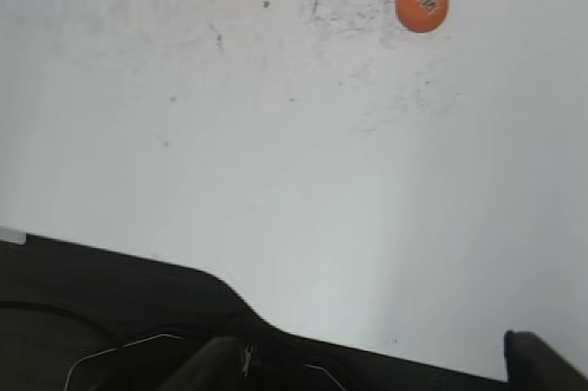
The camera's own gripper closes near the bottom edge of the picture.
### how much to move the arm left or right and up or down so it lines up with the orange cap
3.1 centimetres to the right and 6.3 centimetres up.

### The orange cap: how far in front of the fingers, along the direction the hand points?
24.1 centimetres.

